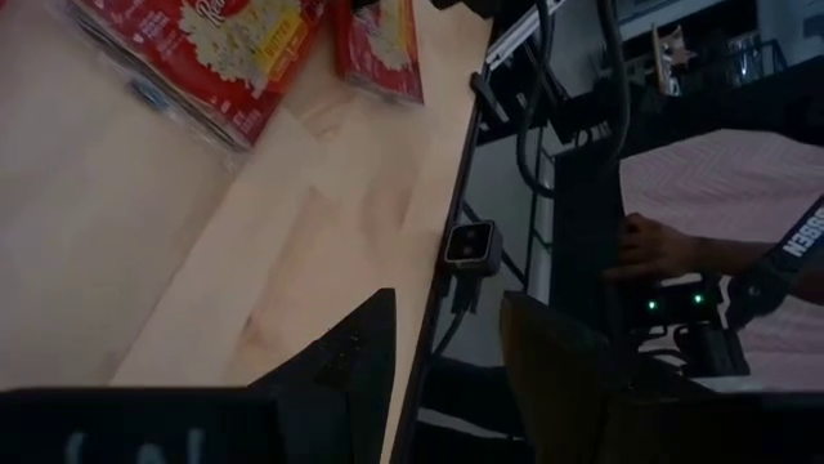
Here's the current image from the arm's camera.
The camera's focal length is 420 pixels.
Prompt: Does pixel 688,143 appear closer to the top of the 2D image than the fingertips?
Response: Yes.

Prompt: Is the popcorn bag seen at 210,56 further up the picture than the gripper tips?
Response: Yes.

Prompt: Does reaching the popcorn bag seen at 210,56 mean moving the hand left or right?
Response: Left, judging by the image.

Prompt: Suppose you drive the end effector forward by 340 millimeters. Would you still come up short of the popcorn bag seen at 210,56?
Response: no

